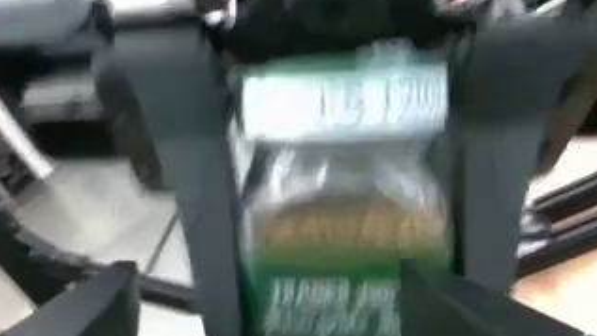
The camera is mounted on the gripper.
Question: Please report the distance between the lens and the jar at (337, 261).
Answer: Around 12.2 cm

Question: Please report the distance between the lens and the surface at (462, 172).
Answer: Around 13.0 cm

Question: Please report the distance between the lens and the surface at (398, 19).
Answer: Around 15.1 cm

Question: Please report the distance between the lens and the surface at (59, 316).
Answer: Around 7.7 cm

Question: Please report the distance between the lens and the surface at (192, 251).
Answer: Around 12.5 cm

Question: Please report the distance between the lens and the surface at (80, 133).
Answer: Around 17.6 cm

